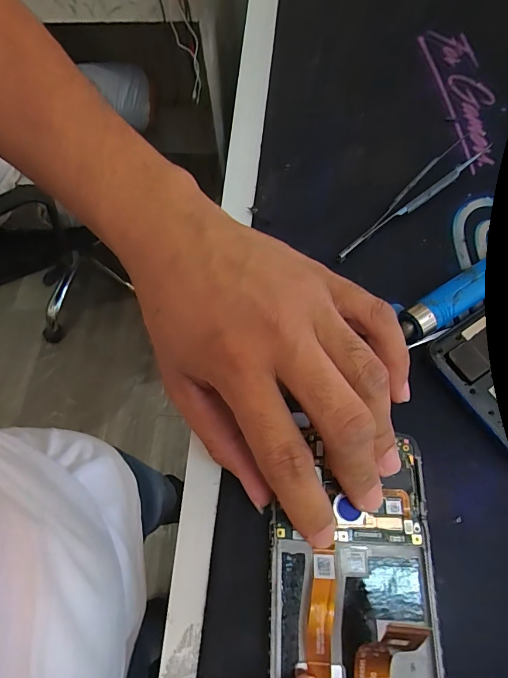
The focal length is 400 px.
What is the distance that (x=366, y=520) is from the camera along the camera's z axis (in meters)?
0.180

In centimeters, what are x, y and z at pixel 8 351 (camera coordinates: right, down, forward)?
(-88.2, 4.3, 142.8)

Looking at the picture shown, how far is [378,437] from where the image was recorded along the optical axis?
6.81 inches

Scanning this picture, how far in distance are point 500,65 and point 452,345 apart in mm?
230

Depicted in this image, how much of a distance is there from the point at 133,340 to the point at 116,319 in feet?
0.331

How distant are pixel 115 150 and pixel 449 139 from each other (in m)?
0.220

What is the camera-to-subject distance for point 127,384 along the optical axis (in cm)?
128.6

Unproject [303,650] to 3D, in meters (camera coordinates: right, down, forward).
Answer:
(0.021, 0.129, 0.165)

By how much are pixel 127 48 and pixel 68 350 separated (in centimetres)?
90.7

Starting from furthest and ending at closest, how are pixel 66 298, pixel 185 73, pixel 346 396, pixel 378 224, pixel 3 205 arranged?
pixel 66 298
pixel 185 73
pixel 3 205
pixel 378 224
pixel 346 396

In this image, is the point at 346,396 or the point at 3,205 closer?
the point at 346,396

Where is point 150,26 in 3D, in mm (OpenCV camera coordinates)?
(-249, -755, 958)

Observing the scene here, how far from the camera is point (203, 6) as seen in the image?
3.035 ft

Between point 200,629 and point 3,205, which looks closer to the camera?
point 200,629

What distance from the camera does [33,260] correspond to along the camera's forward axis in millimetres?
1059

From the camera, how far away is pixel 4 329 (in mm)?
1435

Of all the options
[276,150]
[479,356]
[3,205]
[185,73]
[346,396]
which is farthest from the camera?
[185,73]

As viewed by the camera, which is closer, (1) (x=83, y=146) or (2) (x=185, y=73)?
(1) (x=83, y=146)

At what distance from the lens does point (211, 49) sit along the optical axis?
1.005 meters

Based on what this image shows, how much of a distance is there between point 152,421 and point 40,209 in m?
0.667

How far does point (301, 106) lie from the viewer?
0.932 feet

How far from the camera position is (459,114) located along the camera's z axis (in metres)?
0.281

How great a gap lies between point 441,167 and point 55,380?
1348 millimetres
